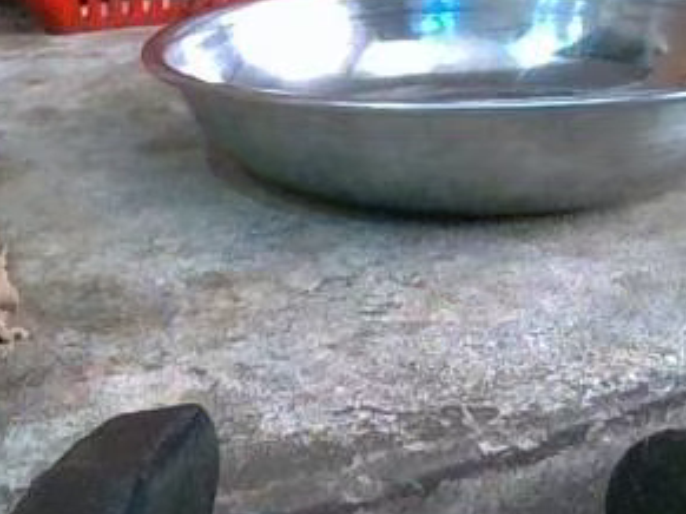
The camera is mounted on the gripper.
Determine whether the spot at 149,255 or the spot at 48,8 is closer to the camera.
spot at 149,255

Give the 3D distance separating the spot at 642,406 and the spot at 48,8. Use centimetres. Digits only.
35.0

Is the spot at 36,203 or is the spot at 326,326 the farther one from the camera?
spot at 36,203

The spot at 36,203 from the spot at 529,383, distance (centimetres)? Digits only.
13.4

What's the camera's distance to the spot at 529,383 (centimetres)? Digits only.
14.6

